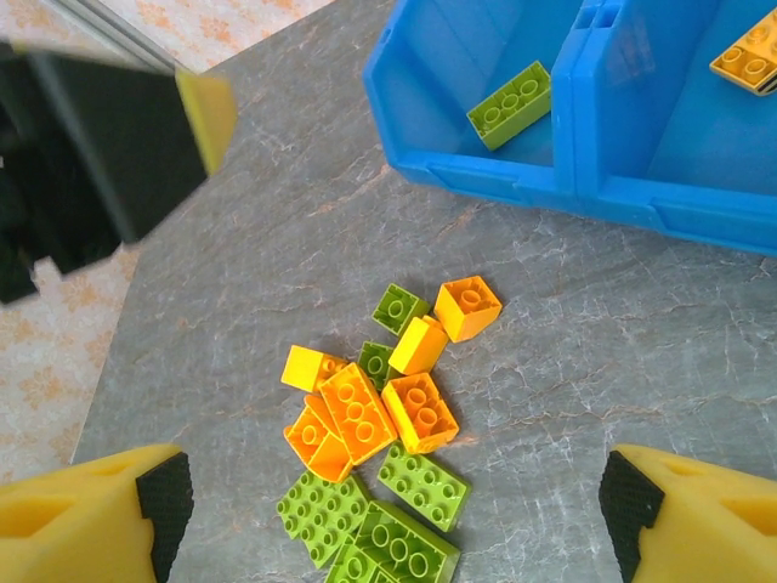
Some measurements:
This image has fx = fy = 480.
Q1. How far ahead along the tool axis is the orange two-by-four brick at (313, 440) from the TCP? Answer in a sentence.
A1. Along the gripper's pointing direction, the orange two-by-four brick at (313, 440) lies ahead of the fingertips by 188 millimeters.

Q2. To line the hand up with the blue bin at (648, 142), how far left or right, and how far up or down? Answer in a sentence.
A2. The sideways and vertical offset from the gripper's axis to the blue bin at (648, 142) is 155 millimeters right and 26 millimeters up.

Q3. What lateral offset separates the orange lego at (421, 418) from the gripper's fingertips? Answer in a sentence.
A3. The lateral move that lines the hand up with the orange lego at (421, 418) is 19 millimeters right.

Q4. Which way is the orange two-by-four brick at (313, 440), left or right of the gripper jaws? Answer in a sentence.
A4. Aligning the TCP with the orange two-by-four brick at (313, 440) requires a shift to the left.

Q5. Need depth of the blue bin at (648, 142) from the camera. Answer in a sentence.
A5. The camera is separated from the blue bin at (648, 142) by 287 millimeters.

